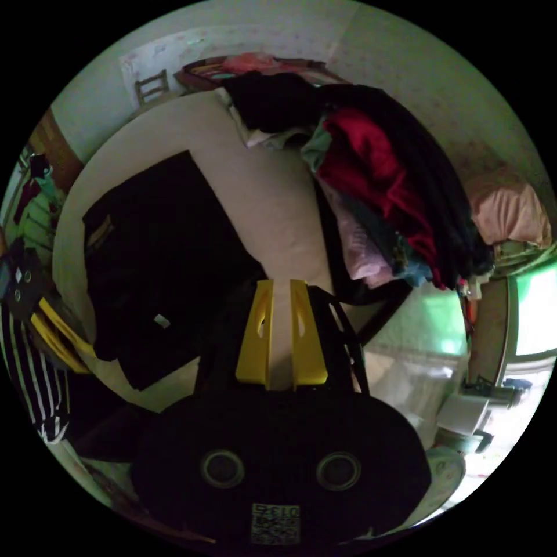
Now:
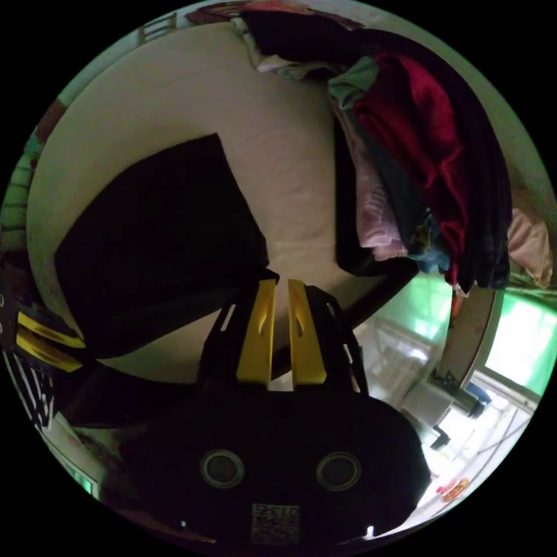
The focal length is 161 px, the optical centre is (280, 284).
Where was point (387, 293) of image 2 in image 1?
[387, 315]
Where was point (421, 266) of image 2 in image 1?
[411, 282]
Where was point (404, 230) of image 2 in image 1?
[387, 256]
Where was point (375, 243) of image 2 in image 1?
[364, 273]
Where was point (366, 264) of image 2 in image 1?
[361, 293]
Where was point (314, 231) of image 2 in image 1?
[312, 275]
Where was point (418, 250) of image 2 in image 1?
[399, 268]
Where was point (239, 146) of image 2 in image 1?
[244, 216]
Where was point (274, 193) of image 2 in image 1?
[275, 250]
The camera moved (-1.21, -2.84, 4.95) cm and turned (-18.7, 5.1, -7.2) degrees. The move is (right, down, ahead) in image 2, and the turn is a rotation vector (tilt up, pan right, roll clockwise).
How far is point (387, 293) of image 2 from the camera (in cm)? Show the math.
Match in image 1: (387, 315)
Lens distortion: too large to triangulate
Depth ~ 27.0 cm
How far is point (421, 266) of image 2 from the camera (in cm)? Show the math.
Match in image 1: (411, 282)
Lens distortion: too large to triangulate
Depth ~ 21.5 cm
